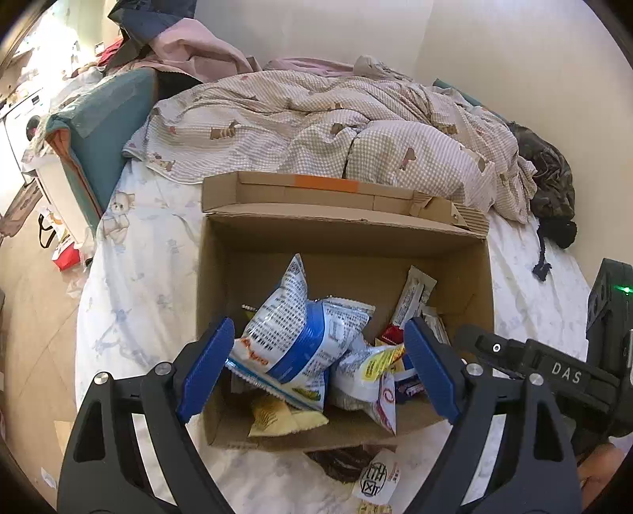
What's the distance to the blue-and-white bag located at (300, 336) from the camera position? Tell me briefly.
Around 161 mm.
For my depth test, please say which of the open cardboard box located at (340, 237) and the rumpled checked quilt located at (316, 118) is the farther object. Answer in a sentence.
It would be the rumpled checked quilt.
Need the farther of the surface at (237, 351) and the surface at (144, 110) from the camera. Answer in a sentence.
The surface at (144, 110) sits farther back.
